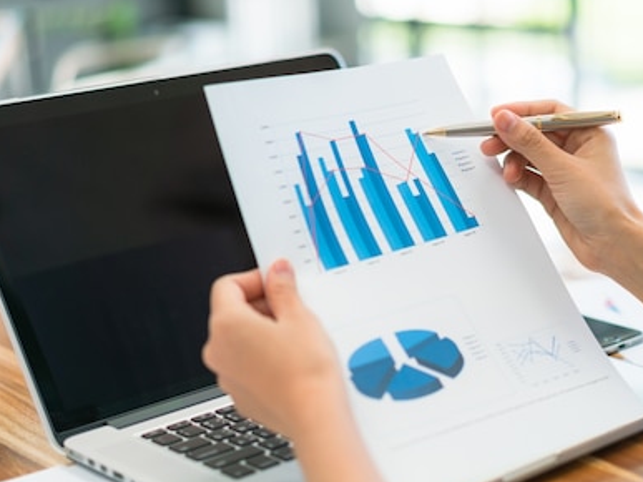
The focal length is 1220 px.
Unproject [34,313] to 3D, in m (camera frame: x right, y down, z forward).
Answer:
(-0.23, 0.06, 0.97)

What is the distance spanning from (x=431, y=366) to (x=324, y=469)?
163 mm

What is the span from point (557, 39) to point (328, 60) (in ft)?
11.4

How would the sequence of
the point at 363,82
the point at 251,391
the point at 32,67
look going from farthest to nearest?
the point at 32,67
the point at 363,82
the point at 251,391

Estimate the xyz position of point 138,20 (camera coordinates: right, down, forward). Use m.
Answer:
(-0.74, -0.89, 4.94)

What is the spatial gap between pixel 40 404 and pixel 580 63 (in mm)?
3824

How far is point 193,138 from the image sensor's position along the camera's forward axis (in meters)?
1.08

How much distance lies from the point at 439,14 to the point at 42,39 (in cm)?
156

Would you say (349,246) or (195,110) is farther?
(195,110)

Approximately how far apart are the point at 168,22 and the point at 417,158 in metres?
4.19

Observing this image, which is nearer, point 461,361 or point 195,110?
point 461,361

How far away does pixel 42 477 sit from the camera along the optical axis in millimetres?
929

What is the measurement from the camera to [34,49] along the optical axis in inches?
181

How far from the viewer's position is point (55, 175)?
102 cm

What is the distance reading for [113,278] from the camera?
1018mm

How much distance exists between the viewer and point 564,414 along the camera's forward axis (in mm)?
878

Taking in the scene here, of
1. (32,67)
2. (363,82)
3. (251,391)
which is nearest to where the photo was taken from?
(251,391)

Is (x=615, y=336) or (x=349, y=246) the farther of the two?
(x=615, y=336)

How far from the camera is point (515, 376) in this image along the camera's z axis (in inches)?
34.8

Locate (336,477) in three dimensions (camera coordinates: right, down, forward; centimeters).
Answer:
(1, 14, 73)

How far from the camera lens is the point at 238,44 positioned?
4.76 m

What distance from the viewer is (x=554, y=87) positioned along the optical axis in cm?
467

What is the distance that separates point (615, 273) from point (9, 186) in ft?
1.63
